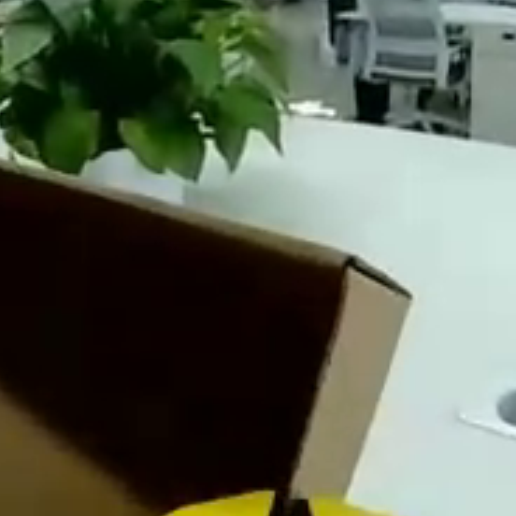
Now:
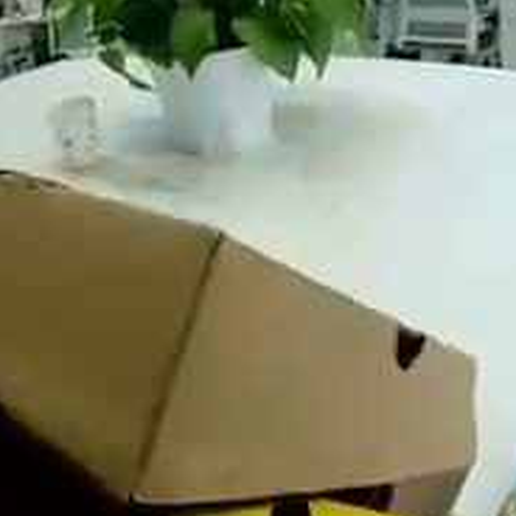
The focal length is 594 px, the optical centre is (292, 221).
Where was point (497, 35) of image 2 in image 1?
[469, 67]
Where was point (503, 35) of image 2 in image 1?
[474, 68]
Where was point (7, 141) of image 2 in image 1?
out of view
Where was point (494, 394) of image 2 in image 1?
out of view
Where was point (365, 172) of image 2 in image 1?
hidden
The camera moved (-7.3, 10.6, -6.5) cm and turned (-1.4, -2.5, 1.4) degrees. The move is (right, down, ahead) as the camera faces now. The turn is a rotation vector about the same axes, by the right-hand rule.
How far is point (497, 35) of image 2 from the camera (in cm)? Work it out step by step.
In image 1: (469, 67)
Lens distortion: too large to triangulate
Estimated depth ≈ 299.5 cm
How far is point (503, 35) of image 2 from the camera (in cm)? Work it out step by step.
In image 1: (474, 68)
Lens distortion: too large to triangulate
Estimated depth ≈ 293.0 cm
